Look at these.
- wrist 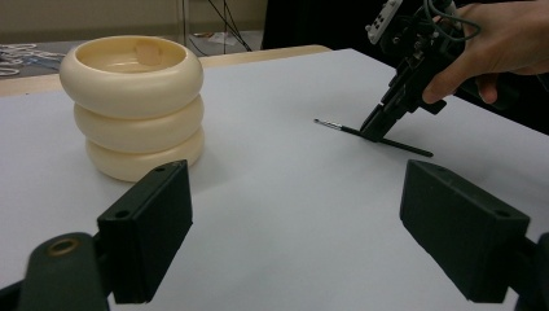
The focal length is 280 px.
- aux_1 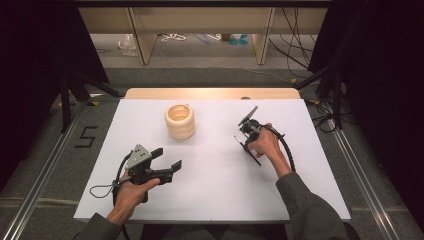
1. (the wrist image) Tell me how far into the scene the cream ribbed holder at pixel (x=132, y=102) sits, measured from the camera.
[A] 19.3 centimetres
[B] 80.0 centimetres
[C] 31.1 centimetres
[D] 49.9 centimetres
A
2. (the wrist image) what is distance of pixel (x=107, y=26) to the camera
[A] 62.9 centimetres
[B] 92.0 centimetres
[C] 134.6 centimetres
C
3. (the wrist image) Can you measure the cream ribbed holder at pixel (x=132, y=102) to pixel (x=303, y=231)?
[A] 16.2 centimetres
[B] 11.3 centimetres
A
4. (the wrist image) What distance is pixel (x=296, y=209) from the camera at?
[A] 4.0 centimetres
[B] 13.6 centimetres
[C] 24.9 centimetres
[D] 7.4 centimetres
C
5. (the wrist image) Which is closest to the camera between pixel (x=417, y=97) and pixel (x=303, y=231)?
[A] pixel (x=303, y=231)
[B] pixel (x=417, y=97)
A
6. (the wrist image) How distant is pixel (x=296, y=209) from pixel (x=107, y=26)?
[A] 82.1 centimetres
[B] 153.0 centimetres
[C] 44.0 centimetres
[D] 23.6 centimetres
B
